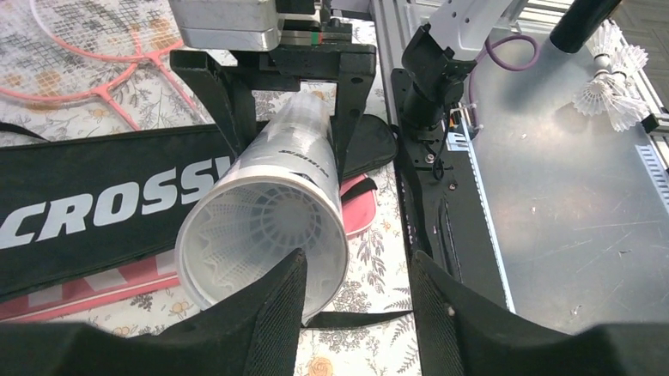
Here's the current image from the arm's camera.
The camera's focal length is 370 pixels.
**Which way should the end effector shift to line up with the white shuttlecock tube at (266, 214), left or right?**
left

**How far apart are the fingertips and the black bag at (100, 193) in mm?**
397 mm

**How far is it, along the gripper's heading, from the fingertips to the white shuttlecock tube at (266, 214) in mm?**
41 mm

